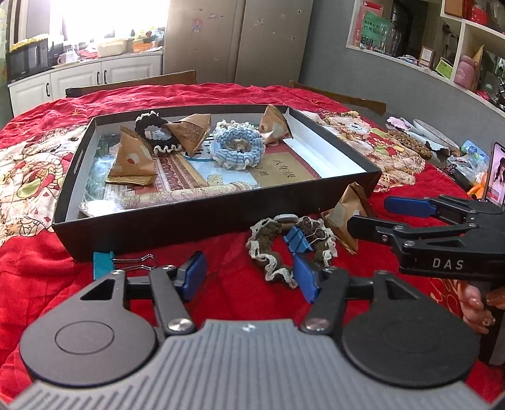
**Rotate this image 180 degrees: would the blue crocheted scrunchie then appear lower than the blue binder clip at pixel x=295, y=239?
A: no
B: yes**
B

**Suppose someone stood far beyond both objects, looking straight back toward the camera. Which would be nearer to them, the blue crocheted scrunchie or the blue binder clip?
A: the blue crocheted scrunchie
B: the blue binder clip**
A

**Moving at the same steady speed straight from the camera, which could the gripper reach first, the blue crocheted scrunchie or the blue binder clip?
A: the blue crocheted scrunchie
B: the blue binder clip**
B

